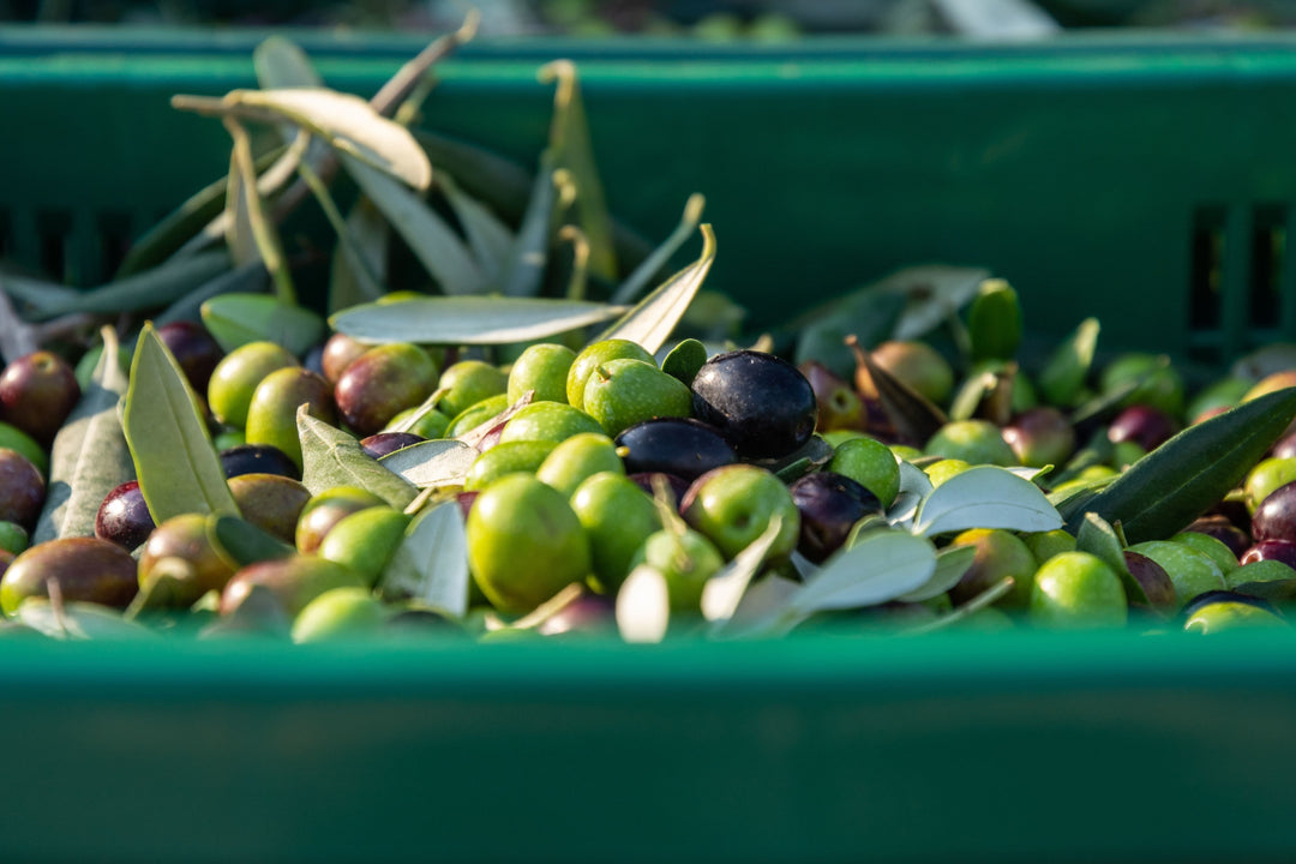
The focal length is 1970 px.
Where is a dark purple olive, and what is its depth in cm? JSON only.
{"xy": [675, 447], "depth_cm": 29.6}
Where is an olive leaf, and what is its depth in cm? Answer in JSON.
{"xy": [467, 321], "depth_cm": 38.4}
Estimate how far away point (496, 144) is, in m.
0.46
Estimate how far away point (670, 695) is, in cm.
23.0
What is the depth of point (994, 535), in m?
0.30
